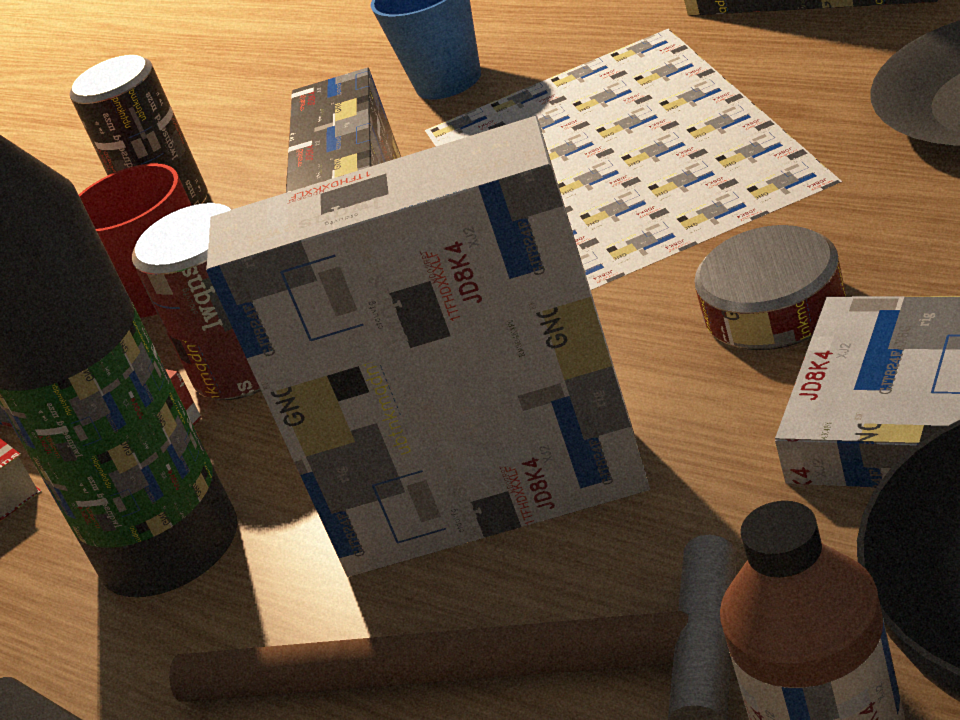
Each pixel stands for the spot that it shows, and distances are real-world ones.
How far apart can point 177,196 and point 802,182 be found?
435 mm

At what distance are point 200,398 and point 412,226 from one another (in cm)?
35.5

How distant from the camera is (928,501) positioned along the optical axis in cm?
80.5

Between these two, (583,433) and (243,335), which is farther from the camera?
(583,433)

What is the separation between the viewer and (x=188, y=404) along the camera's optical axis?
3.640 ft

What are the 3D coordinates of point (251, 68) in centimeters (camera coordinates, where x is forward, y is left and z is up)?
(154.1, 20.3, 25.9)

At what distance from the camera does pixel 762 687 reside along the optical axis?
2.298 ft

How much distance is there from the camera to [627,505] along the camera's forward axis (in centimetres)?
93.6

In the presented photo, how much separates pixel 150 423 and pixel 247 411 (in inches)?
6.81

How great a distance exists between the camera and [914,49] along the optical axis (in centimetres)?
119.5

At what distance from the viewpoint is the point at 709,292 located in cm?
101.0

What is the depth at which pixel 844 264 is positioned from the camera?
41.48 inches

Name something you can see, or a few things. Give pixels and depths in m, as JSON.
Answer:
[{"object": "can", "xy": [768, 286], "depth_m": 0.998}]

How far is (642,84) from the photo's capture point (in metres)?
1.308

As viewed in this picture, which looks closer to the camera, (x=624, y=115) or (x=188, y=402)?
(x=188, y=402)

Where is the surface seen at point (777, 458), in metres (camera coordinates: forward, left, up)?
(0.932, -0.160, -0.053)

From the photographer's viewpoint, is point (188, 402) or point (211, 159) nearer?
point (188, 402)

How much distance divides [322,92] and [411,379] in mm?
414
